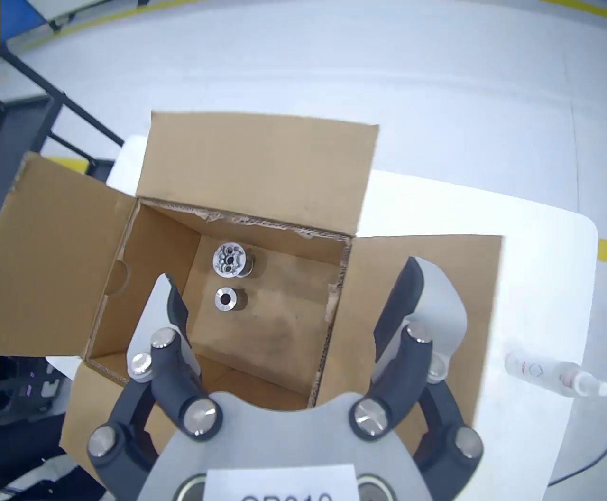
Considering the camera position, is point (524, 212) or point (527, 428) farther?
point (524, 212)

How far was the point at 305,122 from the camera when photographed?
257mm

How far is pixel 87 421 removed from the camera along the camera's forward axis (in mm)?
258

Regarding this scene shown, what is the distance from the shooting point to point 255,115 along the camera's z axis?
272 mm

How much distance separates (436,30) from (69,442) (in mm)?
2178

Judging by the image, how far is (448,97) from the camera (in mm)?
1142

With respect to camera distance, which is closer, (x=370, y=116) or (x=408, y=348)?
(x=408, y=348)

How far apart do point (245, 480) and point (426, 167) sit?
1.31 metres

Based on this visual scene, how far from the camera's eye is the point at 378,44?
4.291ft

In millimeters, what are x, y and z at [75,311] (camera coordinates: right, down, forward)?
(-280, 79, 278)

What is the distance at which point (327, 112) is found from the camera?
1276 millimetres

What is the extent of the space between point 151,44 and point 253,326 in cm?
259.8

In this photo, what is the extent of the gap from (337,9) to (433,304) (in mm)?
2169

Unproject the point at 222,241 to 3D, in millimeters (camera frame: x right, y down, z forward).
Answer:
(-144, -12, 442)

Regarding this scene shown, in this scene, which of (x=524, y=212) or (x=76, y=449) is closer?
(x=76, y=449)

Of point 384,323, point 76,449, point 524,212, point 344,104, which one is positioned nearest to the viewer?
point 384,323

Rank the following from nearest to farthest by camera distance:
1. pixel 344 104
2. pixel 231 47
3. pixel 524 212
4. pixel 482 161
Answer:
pixel 524 212
pixel 482 161
pixel 344 104
pixel 231 47

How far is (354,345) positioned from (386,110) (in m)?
1.37

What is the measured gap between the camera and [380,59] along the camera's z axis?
4.208 ft

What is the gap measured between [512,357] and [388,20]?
1935 millimetres

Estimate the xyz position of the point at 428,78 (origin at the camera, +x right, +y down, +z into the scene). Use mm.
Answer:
(743, -952, 1190)

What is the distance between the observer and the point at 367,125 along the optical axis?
24.1 cm

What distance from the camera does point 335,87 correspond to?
51.29 inches
